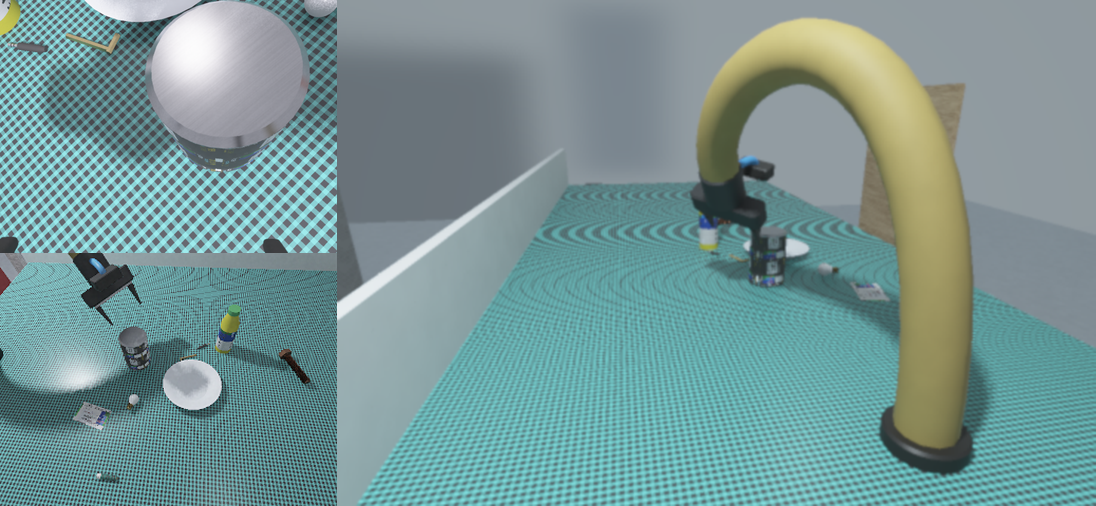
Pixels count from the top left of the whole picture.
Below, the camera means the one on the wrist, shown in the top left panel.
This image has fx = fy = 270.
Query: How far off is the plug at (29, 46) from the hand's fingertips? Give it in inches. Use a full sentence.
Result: The separation between the fingertips and the plug at (29, 46) measures 9.6 inches.
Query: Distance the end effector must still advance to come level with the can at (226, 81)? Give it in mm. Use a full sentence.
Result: In the pointing direction, the distance still to close between the jaws and the can at (226, 81) is 35 millimeters.
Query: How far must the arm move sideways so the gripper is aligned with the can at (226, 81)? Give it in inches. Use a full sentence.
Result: The left-right offset of the can at (226, 81) with respect to the end effector is 1.4 inches right.
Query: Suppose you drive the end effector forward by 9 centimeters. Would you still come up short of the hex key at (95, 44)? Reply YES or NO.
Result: YES
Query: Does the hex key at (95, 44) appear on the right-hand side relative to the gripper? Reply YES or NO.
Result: NO
